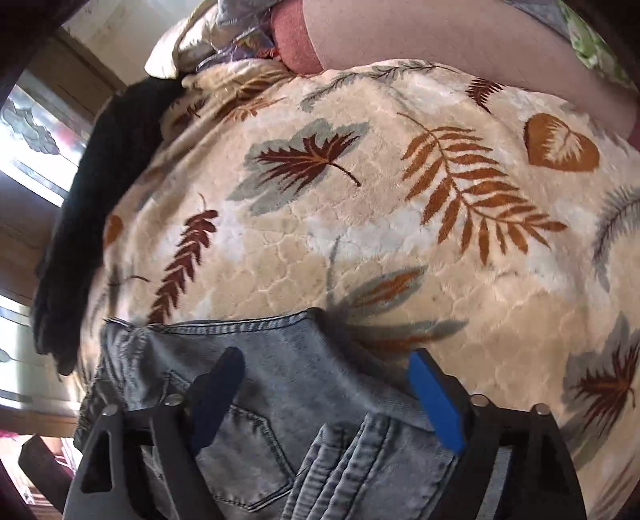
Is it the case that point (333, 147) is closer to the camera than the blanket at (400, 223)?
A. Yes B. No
B

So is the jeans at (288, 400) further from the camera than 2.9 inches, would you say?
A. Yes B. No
A

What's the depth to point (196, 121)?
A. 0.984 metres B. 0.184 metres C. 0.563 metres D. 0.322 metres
D

